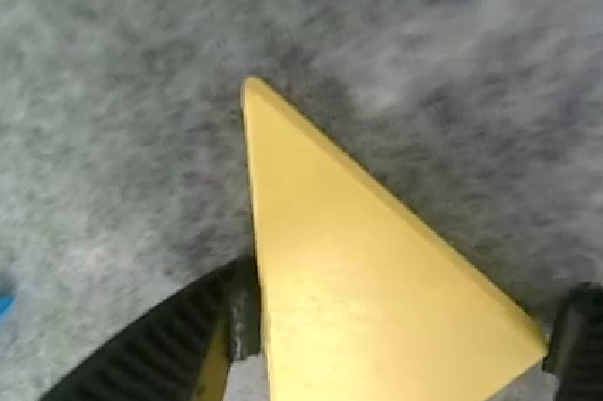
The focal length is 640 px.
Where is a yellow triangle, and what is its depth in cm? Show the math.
Pixel: (390, 337)
Edges: (264, 299), (486, 277)
Apparent size = sqrt((486 - 264)**2 + (299 - 277)**2) = 223 px
Actual size ~ 3.7 cm
Distance = focal length * actual size / apparent size = 640 * 3.7 / 223 = 10.6 cm
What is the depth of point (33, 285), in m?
0.123
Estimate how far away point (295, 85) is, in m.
0.103
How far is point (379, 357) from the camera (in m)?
0.113
